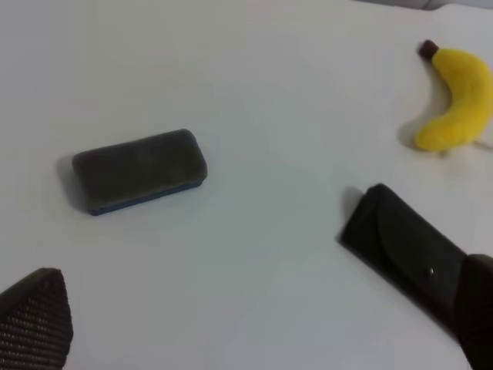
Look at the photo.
<question>How far must the arm move sideways so the gripper is aligned with the eraser, in inches? A rough figure will do. Reply in plain English.</question>
<answer>Measured sideways from the fingers, the position of the eraser is 4 inches to the left.</answer>
<question>Approach-axis distance from fingertips to the eraser, please. Use inches. A rough figure will do. Reply in plain English.</question>
<answer>The eraser lies ahead of the gripper tips, along the gripper axis, by 11 inches.</answer>
